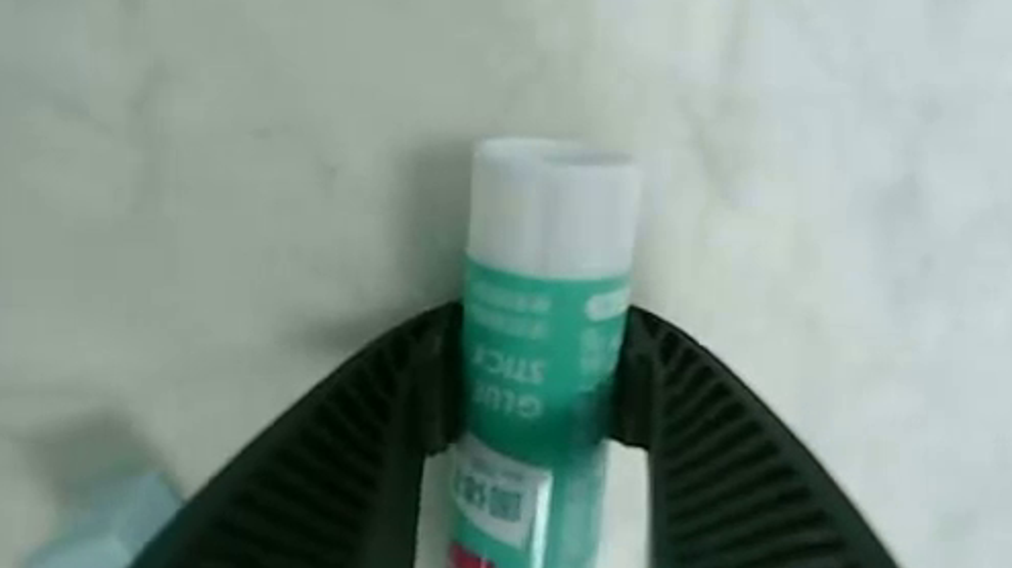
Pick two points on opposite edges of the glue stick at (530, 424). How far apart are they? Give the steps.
Actual span: about 2.0 cm
Edge pixels: (464, 420), (605, 430)
Span in the image = sqrt((605 - 464)^2 + (430 - 420)^2) = 141 px
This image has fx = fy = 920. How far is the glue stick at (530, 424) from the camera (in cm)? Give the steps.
Depth = focal length * actual span / span in the image = 920 * 2.0 / 141 = 13.0 cm
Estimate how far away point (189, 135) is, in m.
0.127
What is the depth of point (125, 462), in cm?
13.7
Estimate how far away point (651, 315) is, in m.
0.134
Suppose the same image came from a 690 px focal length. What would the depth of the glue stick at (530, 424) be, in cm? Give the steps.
Depth = focal length * actual span / span in the image = 690 * 2.0 / 141 = 9.8 cm
